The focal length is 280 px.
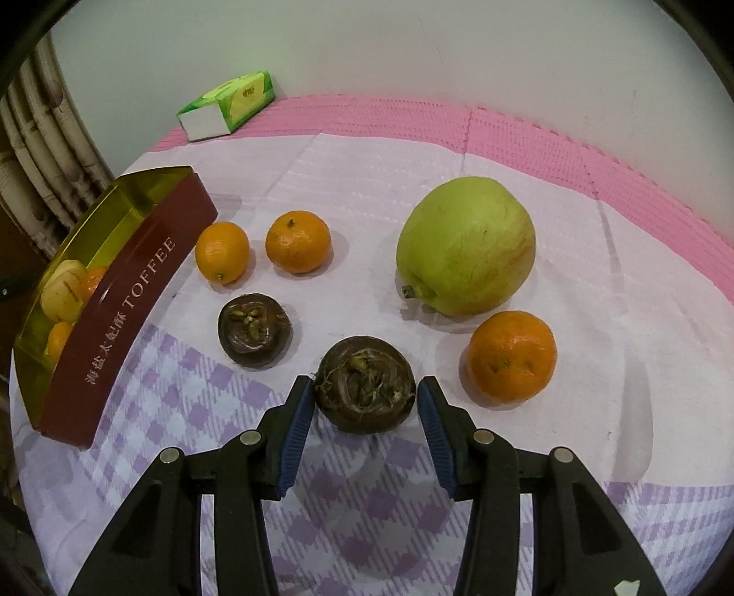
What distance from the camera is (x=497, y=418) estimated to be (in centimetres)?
11.6

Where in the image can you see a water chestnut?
[365,390]

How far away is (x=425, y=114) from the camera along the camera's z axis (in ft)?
0.890

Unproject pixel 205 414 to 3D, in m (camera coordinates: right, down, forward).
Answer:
(-0.084, 0.054, 0.125)

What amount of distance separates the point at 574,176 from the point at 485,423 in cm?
26.6

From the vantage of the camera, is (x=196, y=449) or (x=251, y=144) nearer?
(x=196, y=449)

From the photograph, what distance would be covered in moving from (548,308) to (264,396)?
164 mm

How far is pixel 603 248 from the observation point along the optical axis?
6.32 inches

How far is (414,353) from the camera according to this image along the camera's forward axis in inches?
5.34

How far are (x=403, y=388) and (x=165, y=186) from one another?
268 mm

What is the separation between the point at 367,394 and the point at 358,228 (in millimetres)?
115

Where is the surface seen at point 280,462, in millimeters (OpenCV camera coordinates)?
(-23, 42, 68)

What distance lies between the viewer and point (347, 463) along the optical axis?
11.2 cm

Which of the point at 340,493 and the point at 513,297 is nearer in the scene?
the point at 340,493

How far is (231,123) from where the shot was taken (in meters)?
0.293

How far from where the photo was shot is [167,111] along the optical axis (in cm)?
40.0

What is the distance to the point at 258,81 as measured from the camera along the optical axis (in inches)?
11.83

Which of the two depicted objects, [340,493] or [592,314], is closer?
[340,493]
